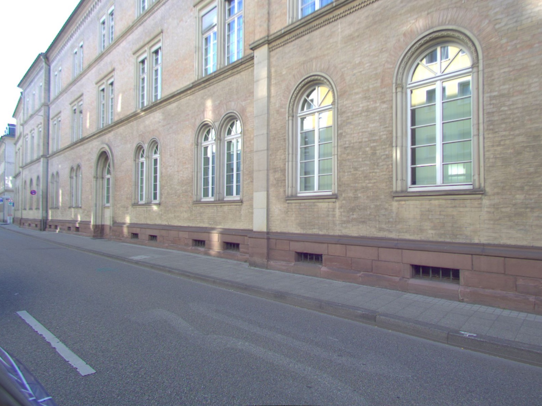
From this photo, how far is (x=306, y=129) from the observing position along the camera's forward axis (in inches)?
350

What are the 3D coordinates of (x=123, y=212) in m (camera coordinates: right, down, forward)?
(-7.16, 0.46, 16.81)

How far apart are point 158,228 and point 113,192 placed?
543cm

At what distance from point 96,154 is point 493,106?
19.7 metres

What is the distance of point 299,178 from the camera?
8.43m

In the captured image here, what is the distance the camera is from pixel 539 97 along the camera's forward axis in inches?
189

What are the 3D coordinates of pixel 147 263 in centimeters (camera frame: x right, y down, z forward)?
(-376, 178, 1049)

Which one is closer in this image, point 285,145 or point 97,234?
point 285,145

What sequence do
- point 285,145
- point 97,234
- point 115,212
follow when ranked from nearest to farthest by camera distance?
1. point 285,145
2. point 115,212
3. point 97,234

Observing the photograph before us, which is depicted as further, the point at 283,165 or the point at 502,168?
the point at 283,165

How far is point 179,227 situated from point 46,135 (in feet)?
74.0

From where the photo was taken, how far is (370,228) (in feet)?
22.2

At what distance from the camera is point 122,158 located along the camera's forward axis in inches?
671

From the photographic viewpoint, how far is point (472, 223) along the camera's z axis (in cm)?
538

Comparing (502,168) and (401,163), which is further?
(401,163)

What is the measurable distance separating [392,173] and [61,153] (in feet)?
85.2

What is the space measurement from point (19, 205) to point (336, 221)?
43.6m

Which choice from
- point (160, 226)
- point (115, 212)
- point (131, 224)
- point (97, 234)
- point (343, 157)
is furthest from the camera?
point (97, 234)

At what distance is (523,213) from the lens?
4.88 m

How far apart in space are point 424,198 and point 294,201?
315cm

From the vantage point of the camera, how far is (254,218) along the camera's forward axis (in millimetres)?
9774

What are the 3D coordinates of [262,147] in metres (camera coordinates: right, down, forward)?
(-0.22, -1.44, 8.97)

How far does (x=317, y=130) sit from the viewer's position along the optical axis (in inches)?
317
